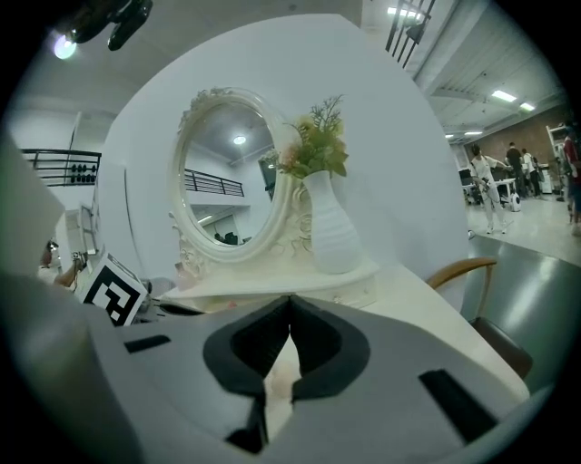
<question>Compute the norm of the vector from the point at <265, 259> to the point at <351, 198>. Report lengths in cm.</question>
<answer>30.9 centimetres</answer>
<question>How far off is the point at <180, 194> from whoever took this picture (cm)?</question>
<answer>49.5 centimetres</answer>
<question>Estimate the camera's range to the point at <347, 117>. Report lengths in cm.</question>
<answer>31.9 centimetres</answer>
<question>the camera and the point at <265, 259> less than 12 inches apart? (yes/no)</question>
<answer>no</answer>
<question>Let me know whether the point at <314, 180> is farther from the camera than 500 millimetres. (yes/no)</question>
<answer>no</answer>
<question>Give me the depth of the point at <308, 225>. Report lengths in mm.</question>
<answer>350 millimetres</answer>
